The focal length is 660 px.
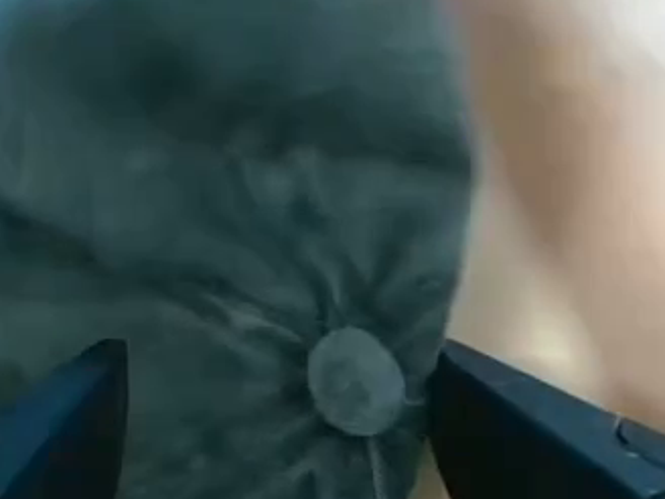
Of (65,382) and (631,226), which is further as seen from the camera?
(631,226)

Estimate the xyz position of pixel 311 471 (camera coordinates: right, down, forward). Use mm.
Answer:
(-4, 37, 112)

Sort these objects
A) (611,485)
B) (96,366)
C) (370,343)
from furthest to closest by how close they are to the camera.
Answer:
(370,343) > (96,366) > (611,485)

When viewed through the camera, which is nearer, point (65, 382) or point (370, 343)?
point (65, 382)

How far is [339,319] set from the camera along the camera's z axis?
0.370ft

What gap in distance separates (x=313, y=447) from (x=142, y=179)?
0.185 feet

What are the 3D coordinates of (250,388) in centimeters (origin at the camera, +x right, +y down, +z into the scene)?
(-1.4, 2.4, 11.4)

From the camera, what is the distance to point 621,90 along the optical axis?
106mm

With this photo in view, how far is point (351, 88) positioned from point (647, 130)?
0.045 meters

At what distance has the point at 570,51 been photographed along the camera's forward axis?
110 millimetres

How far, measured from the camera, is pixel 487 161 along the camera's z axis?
0.116 meters

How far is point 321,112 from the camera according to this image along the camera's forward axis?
0.387 ft

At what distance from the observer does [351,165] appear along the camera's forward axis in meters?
0.116

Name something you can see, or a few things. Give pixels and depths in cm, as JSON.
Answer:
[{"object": "crown button", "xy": [353, 378], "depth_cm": 11.0}]

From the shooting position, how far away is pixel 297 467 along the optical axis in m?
0.112

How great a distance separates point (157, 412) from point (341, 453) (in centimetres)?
3.3

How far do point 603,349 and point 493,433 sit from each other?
25 millimetres

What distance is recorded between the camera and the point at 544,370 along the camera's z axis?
106 millimetres
